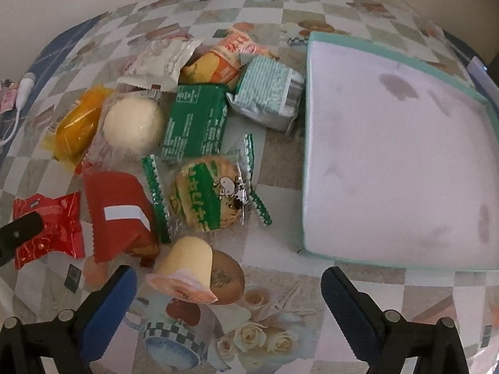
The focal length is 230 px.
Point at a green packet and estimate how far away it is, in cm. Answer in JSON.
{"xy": [206, 192], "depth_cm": 14.8}
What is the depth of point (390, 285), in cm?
13.3
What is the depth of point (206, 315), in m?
0.149
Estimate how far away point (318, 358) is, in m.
0.125
